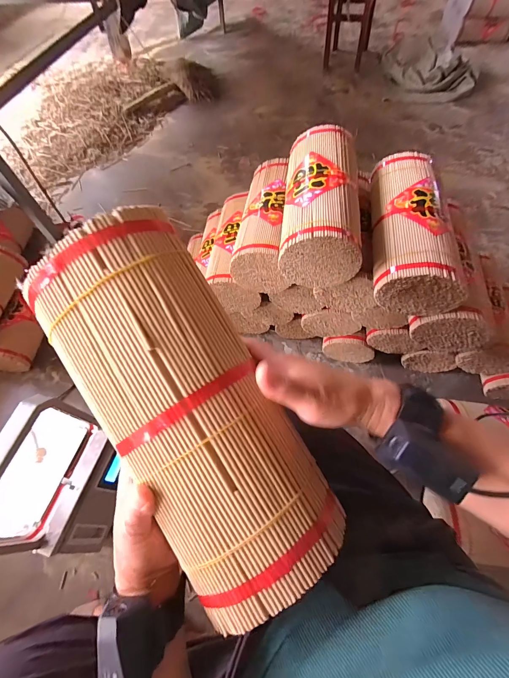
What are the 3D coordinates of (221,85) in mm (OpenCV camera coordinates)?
(-201, -1557, 1857)

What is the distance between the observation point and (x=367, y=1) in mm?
1752

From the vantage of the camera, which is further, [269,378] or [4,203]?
[4,203]

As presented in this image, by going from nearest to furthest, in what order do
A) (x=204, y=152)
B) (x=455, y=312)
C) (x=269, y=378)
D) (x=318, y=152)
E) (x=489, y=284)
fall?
1. (x=269, y=378)
2. (x=455, y=312)
3. (x=318, y=152)
4. (x=489, y=284)
5. (x=204, y=152)

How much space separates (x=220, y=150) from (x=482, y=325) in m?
1.439

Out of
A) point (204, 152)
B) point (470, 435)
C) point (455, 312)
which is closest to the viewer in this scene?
point (470, 435)

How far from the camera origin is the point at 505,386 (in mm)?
808

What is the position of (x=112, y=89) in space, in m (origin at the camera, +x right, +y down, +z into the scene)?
(-0.844, -1.479, 1.791)

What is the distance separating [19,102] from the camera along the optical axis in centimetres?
195.9

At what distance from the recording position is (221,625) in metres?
0.228

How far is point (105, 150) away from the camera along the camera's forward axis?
1565 mm

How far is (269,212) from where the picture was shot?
2.088 feet

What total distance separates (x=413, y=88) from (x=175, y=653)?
2415mm

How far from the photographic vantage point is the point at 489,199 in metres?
1.309

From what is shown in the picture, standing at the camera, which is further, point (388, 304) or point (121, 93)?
point (121, 93)

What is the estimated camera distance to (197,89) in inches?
71.50

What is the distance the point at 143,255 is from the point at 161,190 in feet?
4.654

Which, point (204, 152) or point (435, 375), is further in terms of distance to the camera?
point (204, 152)

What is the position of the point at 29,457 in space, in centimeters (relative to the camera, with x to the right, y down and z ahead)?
(-48.8, 25.8, 65.7)

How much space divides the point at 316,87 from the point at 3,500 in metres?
2.445

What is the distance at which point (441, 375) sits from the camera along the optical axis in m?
0.912

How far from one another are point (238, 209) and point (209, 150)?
3.311 ft

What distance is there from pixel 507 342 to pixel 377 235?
1.614 ft
